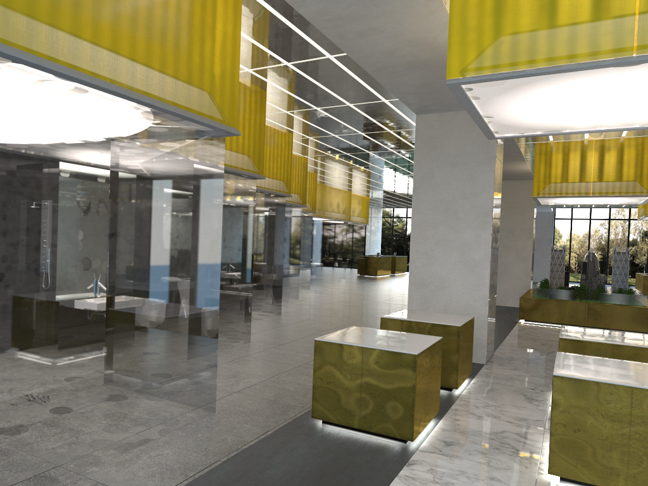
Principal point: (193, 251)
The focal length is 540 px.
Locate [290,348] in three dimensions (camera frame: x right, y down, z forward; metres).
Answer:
(2.21, 2.20, 12.23)

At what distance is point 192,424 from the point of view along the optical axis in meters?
6.98

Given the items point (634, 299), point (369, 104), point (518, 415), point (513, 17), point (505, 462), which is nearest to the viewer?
point (513, 17)

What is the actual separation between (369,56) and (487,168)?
4.62 metres

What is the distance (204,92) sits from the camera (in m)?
6.77

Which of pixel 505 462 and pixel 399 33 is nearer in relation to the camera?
pixel 505 462

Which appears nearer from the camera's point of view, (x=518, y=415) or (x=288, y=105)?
(x=518, y=415)

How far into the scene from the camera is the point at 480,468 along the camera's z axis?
5.95 metres

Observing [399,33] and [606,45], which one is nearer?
[606,45]

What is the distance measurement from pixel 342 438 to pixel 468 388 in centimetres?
393

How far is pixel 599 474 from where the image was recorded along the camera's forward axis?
5.38 meters

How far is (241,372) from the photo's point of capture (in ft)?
32.3

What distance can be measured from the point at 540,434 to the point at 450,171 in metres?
6.26

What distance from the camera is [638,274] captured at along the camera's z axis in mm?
25890

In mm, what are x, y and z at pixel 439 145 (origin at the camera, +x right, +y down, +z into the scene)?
(5420, -2325, 11847)

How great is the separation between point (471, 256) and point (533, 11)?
23.7 feet

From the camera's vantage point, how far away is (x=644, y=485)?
17.0ft

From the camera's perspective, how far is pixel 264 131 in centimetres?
1262

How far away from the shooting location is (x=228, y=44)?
23.5 feet

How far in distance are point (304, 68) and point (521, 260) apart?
56.2 ft

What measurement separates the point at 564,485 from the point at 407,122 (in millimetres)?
11605

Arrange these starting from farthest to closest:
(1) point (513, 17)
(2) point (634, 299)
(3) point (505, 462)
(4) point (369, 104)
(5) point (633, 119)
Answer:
(2) point (634, 299) → (4) point (369, 104) → (5) point (633, 119) → (3) point (505, 462) → (1) point (513, 17)

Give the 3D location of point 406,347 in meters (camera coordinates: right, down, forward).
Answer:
(2.67, 1.20, 6.76)
